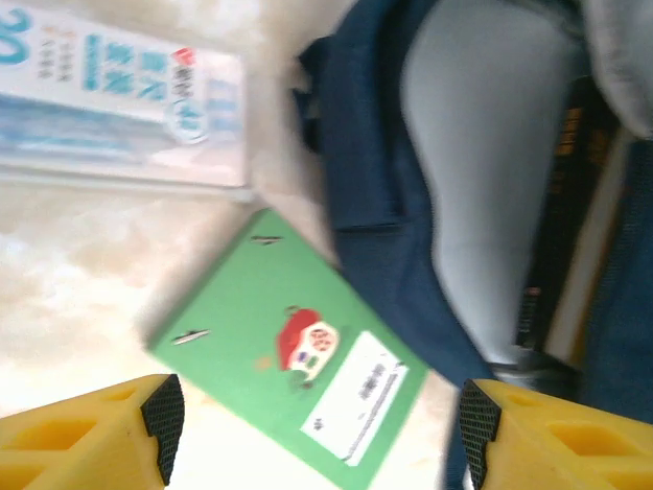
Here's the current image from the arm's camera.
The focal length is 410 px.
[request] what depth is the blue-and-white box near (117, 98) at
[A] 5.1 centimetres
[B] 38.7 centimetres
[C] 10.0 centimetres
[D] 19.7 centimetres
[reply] D
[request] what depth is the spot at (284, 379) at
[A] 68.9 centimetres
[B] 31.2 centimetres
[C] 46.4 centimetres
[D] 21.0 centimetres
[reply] D
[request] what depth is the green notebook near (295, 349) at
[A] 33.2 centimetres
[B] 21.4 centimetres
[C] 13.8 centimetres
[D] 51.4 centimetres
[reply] B
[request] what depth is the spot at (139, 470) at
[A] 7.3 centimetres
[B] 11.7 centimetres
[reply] A
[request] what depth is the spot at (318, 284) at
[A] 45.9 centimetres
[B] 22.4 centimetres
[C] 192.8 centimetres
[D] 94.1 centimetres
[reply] B
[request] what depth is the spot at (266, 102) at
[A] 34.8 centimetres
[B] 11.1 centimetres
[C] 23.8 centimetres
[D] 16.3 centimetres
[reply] C
